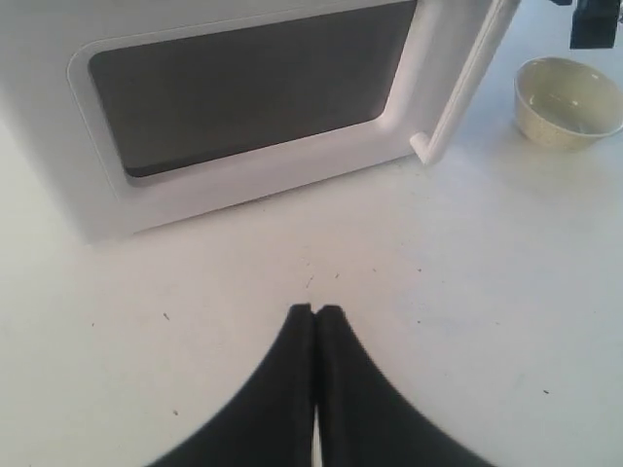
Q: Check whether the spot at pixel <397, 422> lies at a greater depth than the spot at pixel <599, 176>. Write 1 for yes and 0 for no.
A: 0
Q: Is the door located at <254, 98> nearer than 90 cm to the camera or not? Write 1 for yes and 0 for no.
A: 1
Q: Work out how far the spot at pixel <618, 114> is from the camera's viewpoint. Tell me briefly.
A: About 53.0 cm from the camera.
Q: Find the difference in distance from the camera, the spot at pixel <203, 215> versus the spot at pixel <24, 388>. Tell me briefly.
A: Around 10.5 cm deeper.
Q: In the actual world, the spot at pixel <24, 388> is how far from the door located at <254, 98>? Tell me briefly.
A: Roughly 27.1 cm in a straight line.
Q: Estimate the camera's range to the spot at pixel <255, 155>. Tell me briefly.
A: Approximately 41.9 cm.
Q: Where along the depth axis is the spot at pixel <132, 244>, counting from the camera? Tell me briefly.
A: The depth is 43.1 cm.
